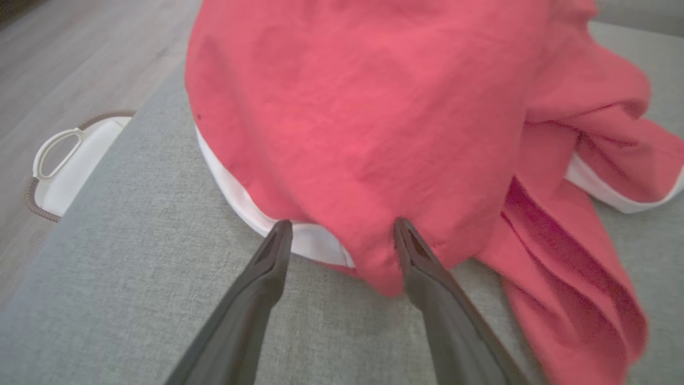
- depth reading for the spot at pixel (116, 327) (cm): 11.9
- point-to-point distance the spot at pixel (491, 190)–the spot at pixel (394, 143) (cm): 4.1
- measured depth of the spot at pixel (246, 46) (cm): 9.4
